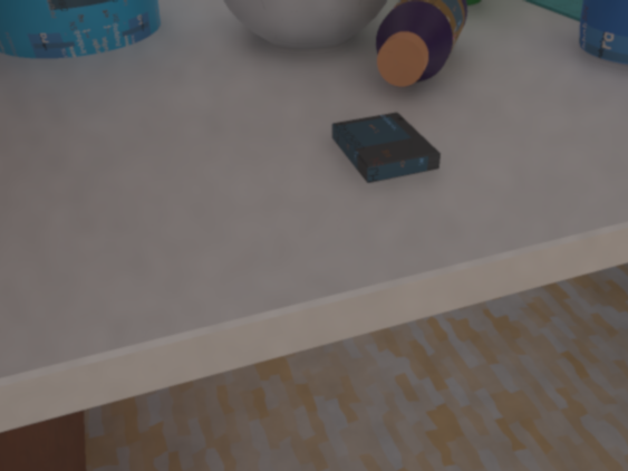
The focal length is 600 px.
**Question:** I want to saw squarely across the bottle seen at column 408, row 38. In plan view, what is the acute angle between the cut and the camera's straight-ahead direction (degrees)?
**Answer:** 70

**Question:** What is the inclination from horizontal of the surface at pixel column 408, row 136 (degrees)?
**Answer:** 0

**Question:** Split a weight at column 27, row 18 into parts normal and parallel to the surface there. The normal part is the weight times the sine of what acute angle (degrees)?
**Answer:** 2

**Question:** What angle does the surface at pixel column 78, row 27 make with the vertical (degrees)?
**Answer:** 3

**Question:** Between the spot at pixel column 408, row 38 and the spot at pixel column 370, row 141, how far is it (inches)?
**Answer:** 3.4

